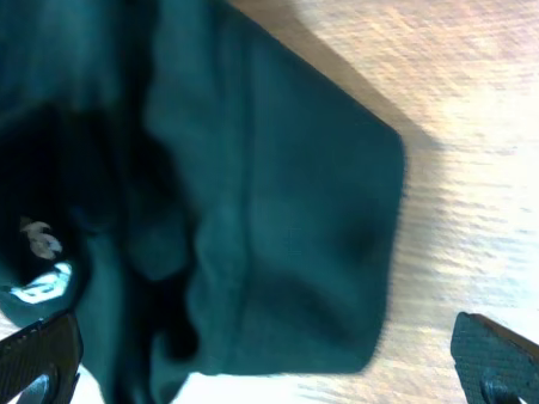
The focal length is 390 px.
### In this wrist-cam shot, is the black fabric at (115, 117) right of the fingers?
no

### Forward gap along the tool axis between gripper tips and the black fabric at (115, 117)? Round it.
0.07 metres

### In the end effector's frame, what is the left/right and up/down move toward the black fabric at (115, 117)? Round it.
left 0.06 metres and up 0.04 metres

